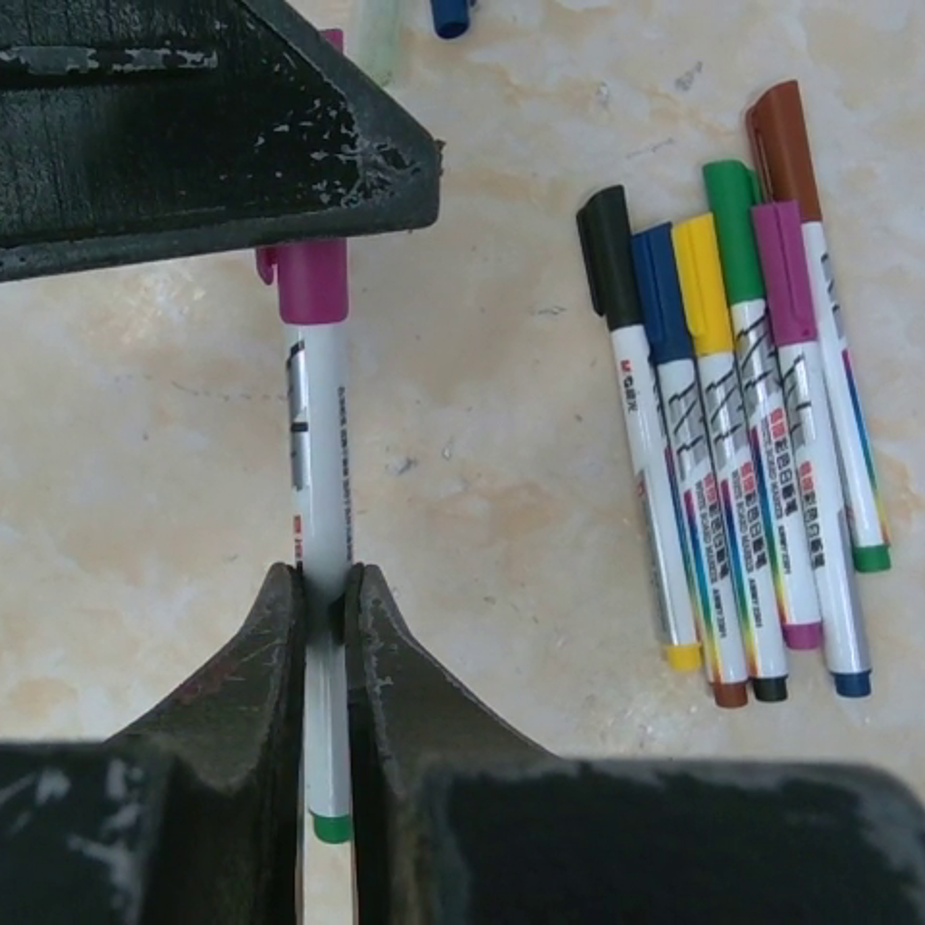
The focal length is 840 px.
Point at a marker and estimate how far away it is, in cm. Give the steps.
Location: (604, 216)
Opposite edges: (597, 191), (679, 669)
Size in pixels = sqrt((679 - 597)^2 + (669 - 191)^2) = 485 px
Actual size ≈ 13.9 cm
Depth = focal length * actual size / size in pixels = 840 * 13.9 / 485 = 24.1 cm
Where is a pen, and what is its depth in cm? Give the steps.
Location: (694, 232)
Opposite edges: (690, 220), (775, 701)
Size in pixels = sqrt((775 - 690)^2 + (701 - 220)^2) = 488 px
Actual size ≈ 13.7 cm
Depth = focal length * actual size / size in pixels = 840 * 13.7 / 488 = 23.6 cm
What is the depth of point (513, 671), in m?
0.25
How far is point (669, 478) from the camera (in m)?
0.24
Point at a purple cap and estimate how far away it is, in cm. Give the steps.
Location: (779, 236)
Opposite edges: (773, 203), (796, 342)
Size in pixels = sqrt((796 - 773)^2 + (342 - 203)^2) = 141 px
Actual size ≈ 3.9 cm
Depth = focal length * actual size / size in pixels = 840 * 3.9 / 141 = 23.2 cm
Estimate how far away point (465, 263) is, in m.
0.26
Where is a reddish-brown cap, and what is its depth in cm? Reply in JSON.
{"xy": [779, 135], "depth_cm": 23.5}
